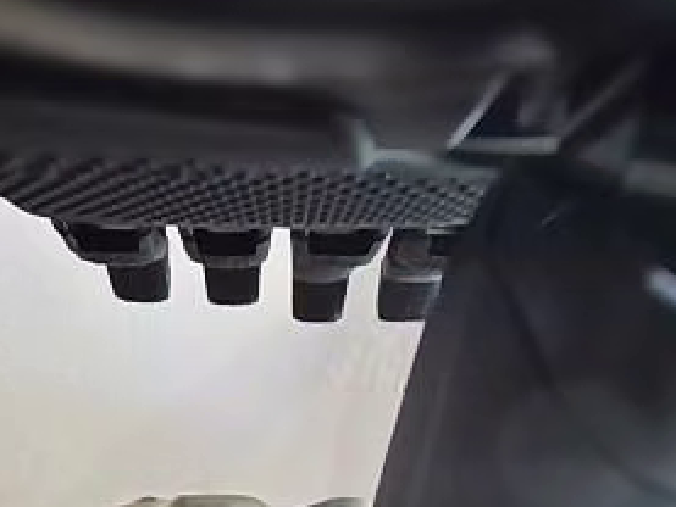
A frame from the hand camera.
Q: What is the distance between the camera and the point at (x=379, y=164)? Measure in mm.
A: Maybe 62 millimeters.
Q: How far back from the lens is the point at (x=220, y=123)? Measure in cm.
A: Roughly 6 centimeters from the viewpoint.
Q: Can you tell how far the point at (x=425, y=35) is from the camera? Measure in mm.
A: That's 51 millimeters.
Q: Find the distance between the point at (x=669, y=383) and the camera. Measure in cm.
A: The depth is 5 centimeters.
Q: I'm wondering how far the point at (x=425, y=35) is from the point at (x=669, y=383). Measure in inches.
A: approx 1 inch
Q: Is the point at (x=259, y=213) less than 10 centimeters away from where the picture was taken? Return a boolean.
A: true
